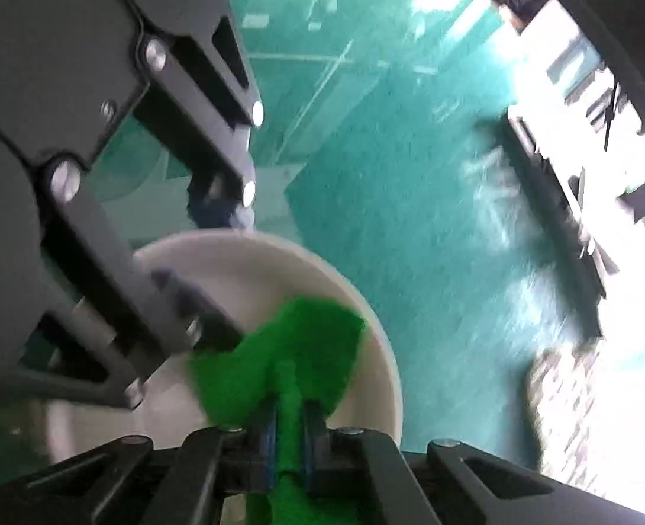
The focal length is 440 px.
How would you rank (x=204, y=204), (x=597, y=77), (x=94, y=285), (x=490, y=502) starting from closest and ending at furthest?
(x=490, y=502)
(x=94, y=285)
(x=204, y=204)
(x=597, y=77)

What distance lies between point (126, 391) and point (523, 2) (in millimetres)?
1958

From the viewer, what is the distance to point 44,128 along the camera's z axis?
0.064m

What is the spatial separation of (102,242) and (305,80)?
0.748ft

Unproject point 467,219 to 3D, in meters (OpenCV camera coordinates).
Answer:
(0.100, -0.031, 0.292)

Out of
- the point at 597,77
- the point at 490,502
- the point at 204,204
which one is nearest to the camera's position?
the point at 490,502

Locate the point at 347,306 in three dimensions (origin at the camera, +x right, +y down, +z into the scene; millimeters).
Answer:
(9, 15, 153)

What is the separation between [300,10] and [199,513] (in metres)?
0.345

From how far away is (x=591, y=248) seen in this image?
32.6 cm

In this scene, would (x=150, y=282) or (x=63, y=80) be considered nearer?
(x=63, y=80)

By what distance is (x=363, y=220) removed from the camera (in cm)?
25.2

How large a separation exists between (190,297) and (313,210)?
0.439 feet

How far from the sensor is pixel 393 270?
248mm

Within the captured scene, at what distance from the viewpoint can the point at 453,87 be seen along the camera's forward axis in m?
0.352

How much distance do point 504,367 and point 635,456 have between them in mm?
219

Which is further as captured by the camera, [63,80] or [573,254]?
[573,254]

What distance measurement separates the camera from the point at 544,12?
1.414m

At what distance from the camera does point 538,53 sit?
5.638ft

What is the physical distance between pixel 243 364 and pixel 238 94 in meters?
0.092

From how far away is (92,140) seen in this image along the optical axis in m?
0.077

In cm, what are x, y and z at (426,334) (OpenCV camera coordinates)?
(5.9, 4.0, 24.2)

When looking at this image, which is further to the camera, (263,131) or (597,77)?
(597,77)

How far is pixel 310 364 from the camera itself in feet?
0.481
